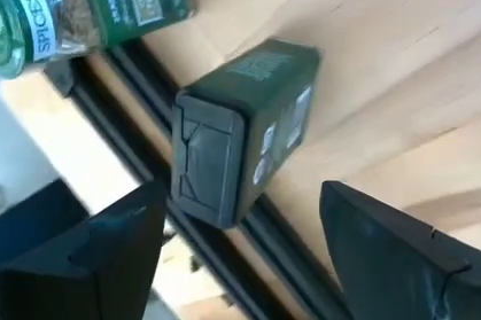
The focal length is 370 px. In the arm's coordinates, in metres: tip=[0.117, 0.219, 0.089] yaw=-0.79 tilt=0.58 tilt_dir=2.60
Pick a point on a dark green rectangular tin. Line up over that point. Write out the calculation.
Dark green rectangular tin: at (241, 109)
Where the gripper would land: (335, 92)
Offset right in the image ≈ -0.008 m
Offset up in the image ≈ 0.022 m, after correcting for the viewing angle (in raw pixels, the point is below the landing spot)
Image right, in the arm's axes = (cos(yaw), sin(yaw)) = (cos(-0.79), sin(-0.79)) = (0.704, -0.710)
Image up, in the arm's axes = (-sin(yaw), cos(yaw)) = (0.710, 0.704)
Move = offset right · image right + offset up · image up = -0.008 · (0.704, -0.710) + 0.022 · (0.710, 0.704) = (0.010, 0.021) m
New position = tip + move = (0.117, 0.219) + (0.010, 0.021) = (0.127, 0.240) m
Length of the move = √(0.010² + 0.021²) = 0.023 m
Lined up to begin with (within 0.02 m)? 0.023 ≥ 0.02, so no
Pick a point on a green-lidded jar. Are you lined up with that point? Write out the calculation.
Green-lidded jar: at (51, 4)
Where the gripper would land: (335, 92)
Offset right in the image ≈ -0.084 m
Offset up in the image ≈ 0.049 m
Image right, in the arm's axes = (cos(yaw), sin(yaw)) = (cos(-0.79), sin(-0.79)) = (0.704, -0.710)
Image up, in the arm's axes = (-sin(yaw), cos(yaw)) = (0.710, 0.704)
Move = offset right · image right + offset up · image up = -0.084 · (0.704, -0.710) + 0.049 · (0.710, 0.704) = (-0.024, 0.094) m
New position = tip + move = (0.117, 0.219) + (-0.024, 0.094) = (0.093, 0.313) m
Length of the move = √((-0.024)² + 0.094²) = 0.097 m
Lined up (within 0.02 m)? 0.097 ≥ 0.02, so no
